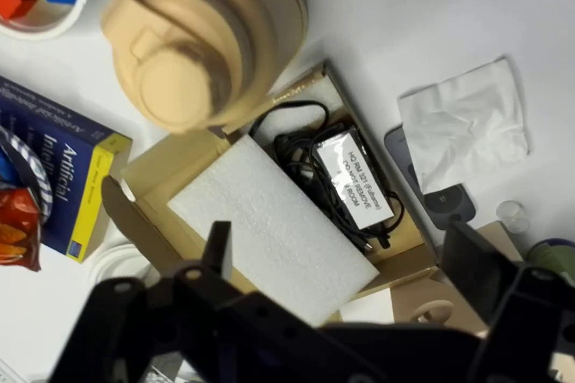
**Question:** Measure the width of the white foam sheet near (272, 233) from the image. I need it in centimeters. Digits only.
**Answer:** 11.2

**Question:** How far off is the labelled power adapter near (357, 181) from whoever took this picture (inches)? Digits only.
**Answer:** 15.8

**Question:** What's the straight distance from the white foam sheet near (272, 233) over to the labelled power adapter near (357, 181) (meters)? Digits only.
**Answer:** 0.109

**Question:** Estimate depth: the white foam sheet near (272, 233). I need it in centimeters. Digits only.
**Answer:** 43.9

